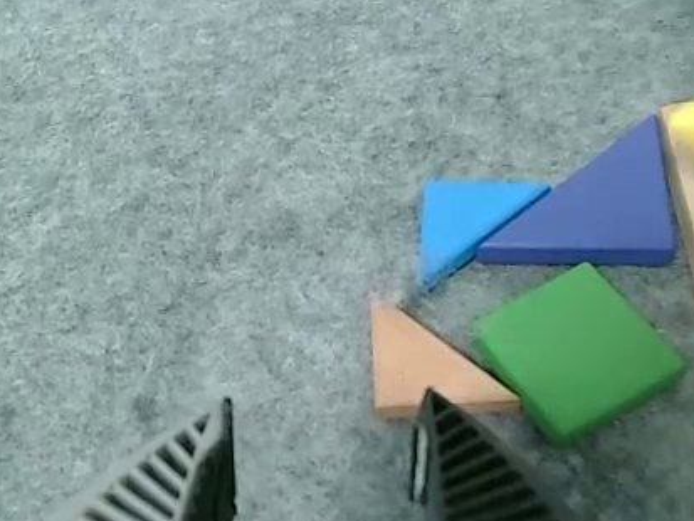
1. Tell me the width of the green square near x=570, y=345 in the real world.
approximately 3.4 centimetres
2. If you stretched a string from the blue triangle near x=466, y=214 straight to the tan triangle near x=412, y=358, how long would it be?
approximately 4.3 centimetres
